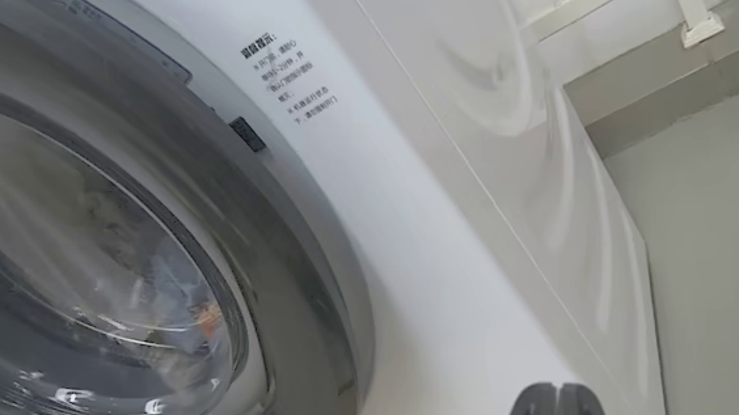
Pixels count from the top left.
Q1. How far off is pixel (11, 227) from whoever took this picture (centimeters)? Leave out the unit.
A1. 55.6

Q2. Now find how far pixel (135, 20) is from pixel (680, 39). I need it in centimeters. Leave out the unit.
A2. 100.4

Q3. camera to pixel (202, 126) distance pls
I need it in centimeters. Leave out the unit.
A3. 35.0

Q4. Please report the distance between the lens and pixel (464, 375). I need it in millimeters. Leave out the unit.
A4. 454

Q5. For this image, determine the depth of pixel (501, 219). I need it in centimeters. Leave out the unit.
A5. 42.2

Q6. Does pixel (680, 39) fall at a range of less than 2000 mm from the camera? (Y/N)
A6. Y.

